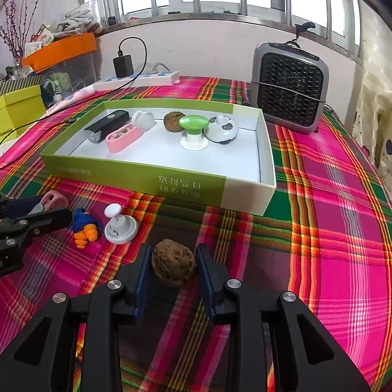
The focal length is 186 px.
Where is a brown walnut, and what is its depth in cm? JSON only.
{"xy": [173, 266], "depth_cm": 10.6}
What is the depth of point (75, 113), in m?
0.345
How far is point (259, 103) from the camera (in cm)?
22.4
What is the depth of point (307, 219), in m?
0.135
